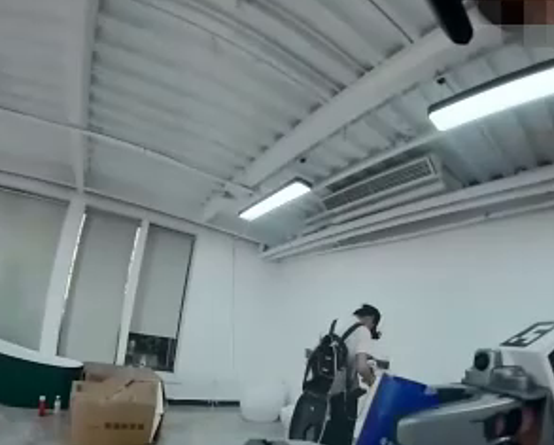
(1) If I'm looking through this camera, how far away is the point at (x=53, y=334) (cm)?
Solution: 292 centimetres.
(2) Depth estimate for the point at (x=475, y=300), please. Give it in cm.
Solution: 237 centimetres.
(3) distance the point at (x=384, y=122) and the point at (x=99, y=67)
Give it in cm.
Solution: 222 centimetres.
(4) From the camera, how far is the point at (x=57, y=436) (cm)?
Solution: 166 centimetres.
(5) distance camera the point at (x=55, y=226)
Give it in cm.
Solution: 338 centimetres.
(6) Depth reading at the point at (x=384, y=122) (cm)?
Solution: 228 centimetres.
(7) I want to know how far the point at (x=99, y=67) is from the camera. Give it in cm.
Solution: 196 centimetres.
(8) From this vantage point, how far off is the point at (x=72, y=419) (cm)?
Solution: 167 centimetres.
